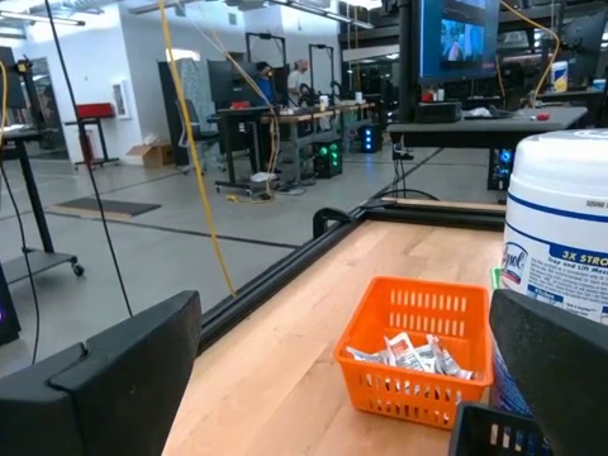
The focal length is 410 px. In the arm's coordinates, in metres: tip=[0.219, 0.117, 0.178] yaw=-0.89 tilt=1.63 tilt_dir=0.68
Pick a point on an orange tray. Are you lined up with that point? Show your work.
Orange tray: at (418, 355)
Going straight down, the gripper lands: below the image
Offset right in the image ~ 0.074 m
Offset up in the image ~ 0.213 m
Image right, in the arm's axes = (cos(yaw), sin(yaw)) = (cos(-0.89), sin(-0.89)) = (0.629, -0.777)
Image up, in the arm's axes = (-sin(yaw), cos(yaw)) = (0.777, 0.629)
Move = offset right * image right + offset up * image up = 0.074 * (0.629, -0.777) + 0.213 * (0.777, 0.629) = (0.212, 0.076) m
Target = tip + move = (0.219, 0.117) + (0.212, 0.076) = (0.431, 0.193) m
Length of the move = sqrt(0.212**2 + 0.076**2) = 0.225 m
Lined up (within 0.02 m)? 0.225 >= 0.02, so no
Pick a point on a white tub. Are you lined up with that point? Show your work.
White tub: at (607, 241)
Going straight down, the gripper lands: below the image
Offset right in the image ~ 0.121 m
Offset up in the image ~ 0.071 m
Image right, in the arm's axes = (cos(yaw), sin(yaw)) = (cos(-0.89), sin(-0.89)) = (0.629, -0.777)
Image up, in the arm's axes = (-sin(yaw), cos(yaw)) = (0.777, 0.629)
Move = offset right * image right + offset up * image up = 0.121 * (0.629, -0.777) + 0.071 * (0.777, 0.629) = (0.131, -0.049) m
Target = tip + move = (0.219, 0.117) + (0.131, -0.049) = (0.350, 0.068) m
Length of the move = sqrt(0.131**2 + (-0.049)**2) = 0.140 m
Lined up (within 0.02 m)? 0.140 >= 0.02, so no
